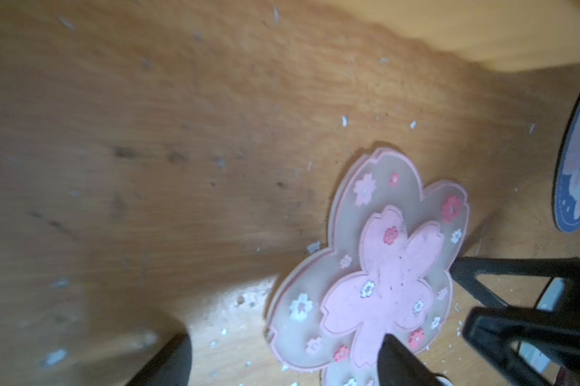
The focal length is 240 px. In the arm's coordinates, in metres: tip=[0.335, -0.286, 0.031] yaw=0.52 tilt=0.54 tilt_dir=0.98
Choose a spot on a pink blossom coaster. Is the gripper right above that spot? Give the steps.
Pink blossom coaster: pixel (368, 288)
Spot straight below the gripper: (258, 319)
Offset right in the image ≈ 0.067 m
Offset up in the image ≈ -0.002 m
Image right, in the arm's axes = (cos(yaw), sin(yaw)) = (cos(0.52), sin(0.52)) = (0.868, 0.497)
Image up, in the arm's axes = (-sin(yaw), cos(yaw)) = (-0.497, 0.868)
Move = offset right × image right + offset up × image up = 0.067 × (0.868, 0.497) + (-0.002) × (-0.497, 0.868) = (0.059, 0.032) m
Target = tip + move = (0.335, -0.286) + (0.059, 0.032) = (0.394, -0.254) m
Distance to move = √(0.059² + 0.032²) = 0.067 m
Lined up (within 0.02 m)? 0.067 ≥ 0.02, so no
